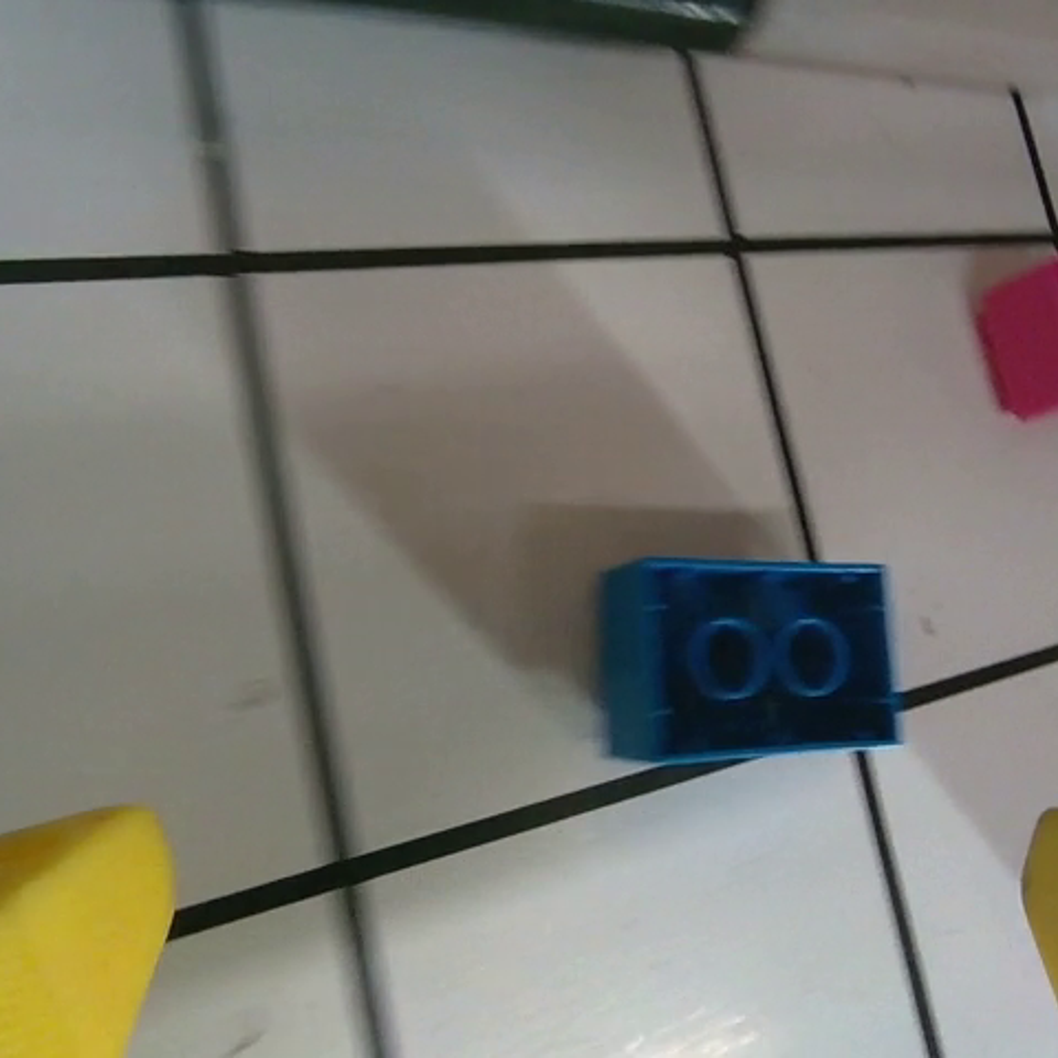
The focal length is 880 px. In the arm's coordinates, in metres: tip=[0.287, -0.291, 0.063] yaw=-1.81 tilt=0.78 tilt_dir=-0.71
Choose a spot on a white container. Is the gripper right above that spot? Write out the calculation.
White container: pixel (1039, 45)
Going straight down, the gripper lands at: (459, 809)
Error right in the image ≈ 0.109 m
Error up in the image ≈ 0.152 m
Image right, in the arm's axes = (cos(yaw), sin(yaw)) = (cos(-1.81), sin(-1.81)) = (-0.237, -0.972)
Image up, in the arm's axes = (-sin(yaw), cos(yaw)) = (0.972, -0.237)
Move = error right × image right + error up × image up = 0.109 × (-0.237, -0.972) + 0.152 × (0.972, -0.237) = (0.122, -0.142) m
Target = tip + move = (0.287, -0.291) + (0.122, -0.142) = (0.409, -0.433) m
Distance to move = √(0.122² + (-0.142)²) = 0.187 m
Lined up (within 0.02 m)? 0.187 ≥ 0.02, so no
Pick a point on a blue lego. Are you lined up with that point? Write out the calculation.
Blue lego: pixel (730, 660)
Going straight down, the gripper lands at: (459, 809)
Error right in the image ≈ 0.038 m
Error up in the image ≈ 0.024 m
Image right, in the arm's axes = (cos(yaw), sin(yaw)) = (cos(-1.81), sin(-1.81)) = (-0.237, -0.972)
Image up, in the arm's axes = (-sin(yaw), cos(yaw)) = (0.972, -0.237)
Move = error right × image right + error up × image up = 0.038 × (-0.237, -0.972) + 0.024 × (0.972, -0.237) = (0.014, -0.043) m
Target = tip + move = (0.287, -0.291) + (0.014, -0.043) = (0.301, -0.334) m
Distance to move = √(0.014² + (-0.043)²) = 0.045 m
Lined up (within 0.02 m)? 0.045 ≥ 0.02, so no
